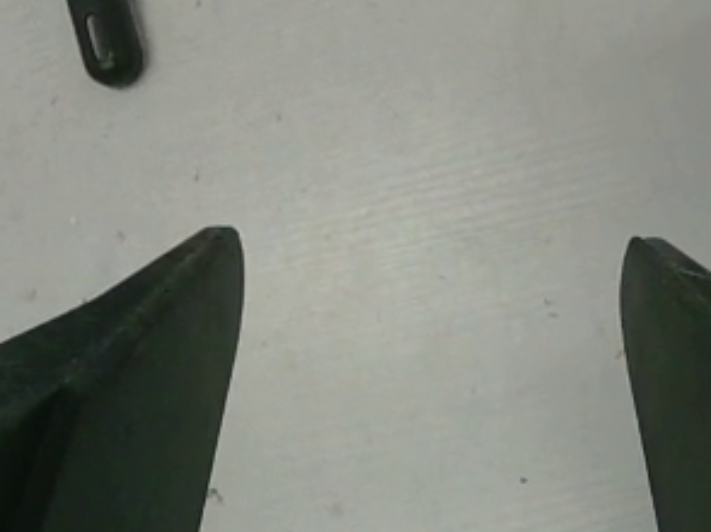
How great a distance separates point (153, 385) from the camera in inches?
4.43

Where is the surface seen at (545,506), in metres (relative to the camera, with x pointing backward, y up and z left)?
(-0.320, -0.078, -0.063)

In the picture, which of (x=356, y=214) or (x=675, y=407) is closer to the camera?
(x=675, y=407)

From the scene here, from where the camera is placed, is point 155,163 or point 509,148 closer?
point 509,148

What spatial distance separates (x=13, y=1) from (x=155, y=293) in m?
0.322

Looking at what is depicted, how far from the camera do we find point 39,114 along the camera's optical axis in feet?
1.274

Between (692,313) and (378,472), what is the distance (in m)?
0.240

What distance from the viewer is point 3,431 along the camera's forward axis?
7.8 centimetres

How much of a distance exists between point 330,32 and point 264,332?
113mm

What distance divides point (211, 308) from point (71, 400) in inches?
2.00

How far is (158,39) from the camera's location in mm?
374

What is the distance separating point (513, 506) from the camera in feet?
1.062

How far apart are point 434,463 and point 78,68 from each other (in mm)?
206

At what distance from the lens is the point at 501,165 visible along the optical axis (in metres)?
0.330

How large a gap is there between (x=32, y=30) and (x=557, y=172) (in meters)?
0.222

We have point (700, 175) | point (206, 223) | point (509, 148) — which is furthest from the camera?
point (206, 223)

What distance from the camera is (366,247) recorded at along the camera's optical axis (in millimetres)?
344

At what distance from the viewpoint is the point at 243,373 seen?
0.356 metres

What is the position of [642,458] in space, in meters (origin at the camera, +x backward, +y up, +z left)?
(-0.311, -0.062, -0.093)

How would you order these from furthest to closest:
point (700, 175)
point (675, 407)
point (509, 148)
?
point (509, 148) > point (700, 175) > point (675, 407)

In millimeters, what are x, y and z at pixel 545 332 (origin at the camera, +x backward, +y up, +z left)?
(-323, -22, -64)

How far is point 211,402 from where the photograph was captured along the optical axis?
0.468ft

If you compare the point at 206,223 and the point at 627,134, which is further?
the point at 206,223
